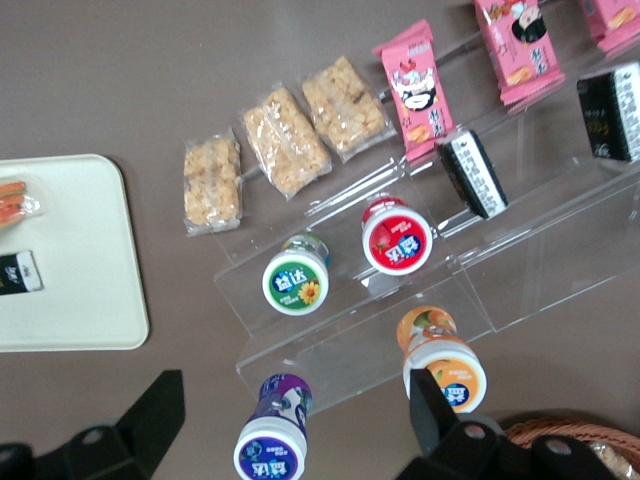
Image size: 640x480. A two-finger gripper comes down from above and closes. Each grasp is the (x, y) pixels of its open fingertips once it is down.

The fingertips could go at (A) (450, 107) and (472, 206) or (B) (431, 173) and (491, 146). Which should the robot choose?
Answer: B

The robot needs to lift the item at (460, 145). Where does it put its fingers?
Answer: [[441, 187], [493, 160]]

